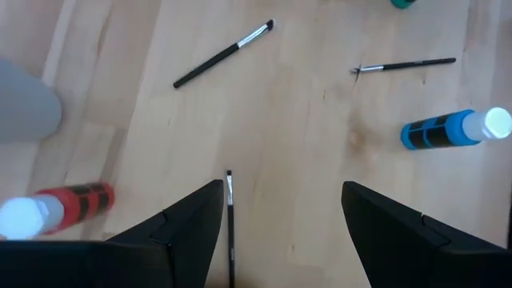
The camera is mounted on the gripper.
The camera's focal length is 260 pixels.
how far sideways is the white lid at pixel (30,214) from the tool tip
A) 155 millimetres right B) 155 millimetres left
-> B
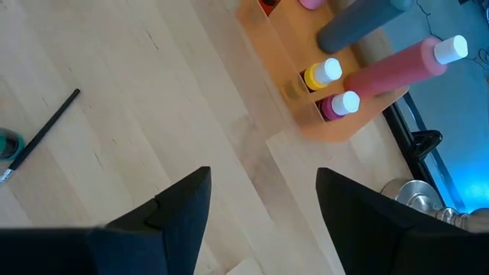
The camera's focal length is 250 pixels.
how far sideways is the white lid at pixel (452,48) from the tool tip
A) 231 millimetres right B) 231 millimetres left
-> A
